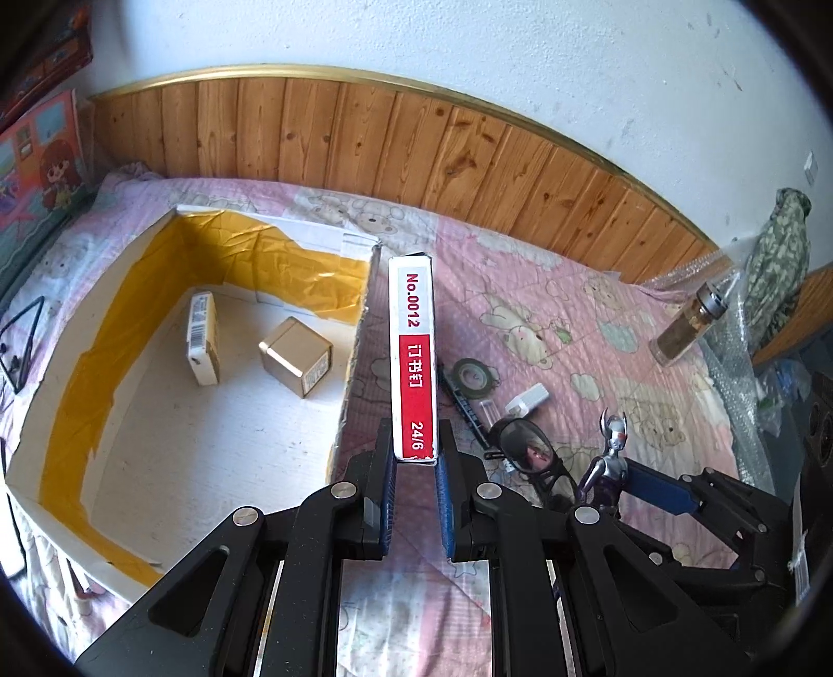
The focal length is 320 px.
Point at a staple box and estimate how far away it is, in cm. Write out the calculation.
Position in the image: (413, 359)
Edges: (409, 255), (416, 463)
Size in pixels = sqrt((416 - 409)**2 + (463 - 255)**2) = 208 px
True size ~ 6.8 cm
Depth = focal length * true size / size in pixels = 320 * 6.8 / 208 = 10.5 cm
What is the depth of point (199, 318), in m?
0.245
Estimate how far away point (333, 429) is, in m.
0.277
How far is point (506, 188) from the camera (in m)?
0.509
